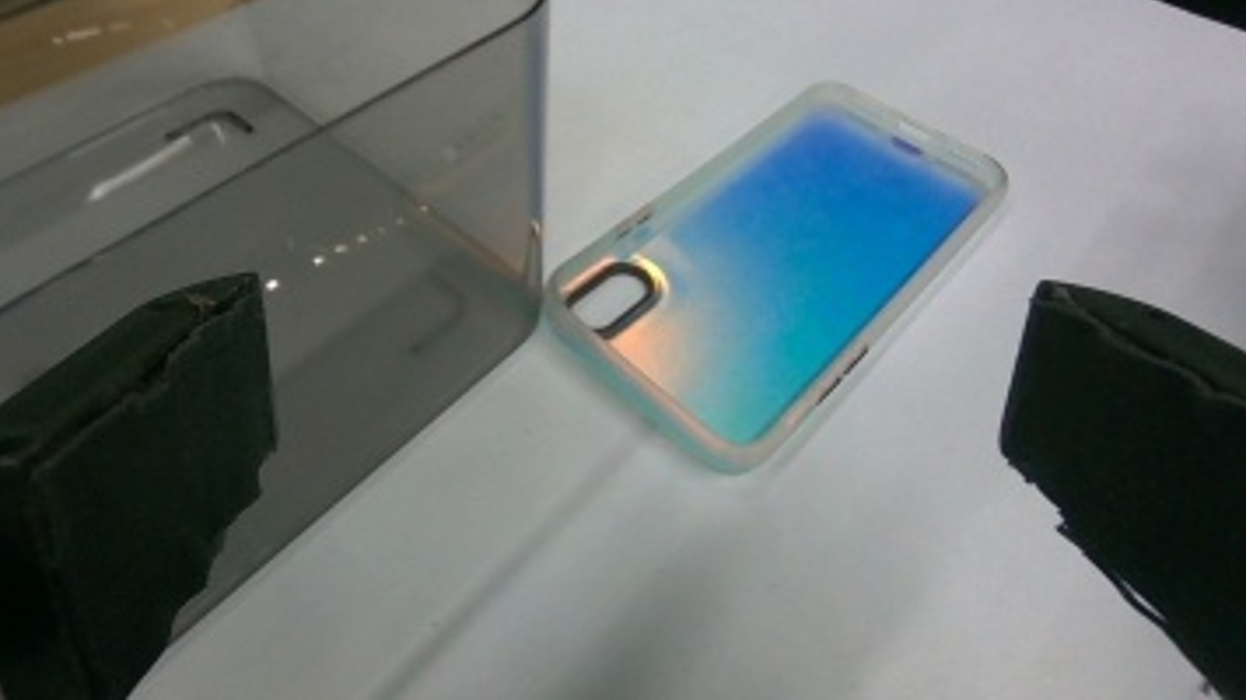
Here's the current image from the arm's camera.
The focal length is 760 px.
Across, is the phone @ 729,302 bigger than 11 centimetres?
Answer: no
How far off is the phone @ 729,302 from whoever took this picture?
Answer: 21.7 centimetres
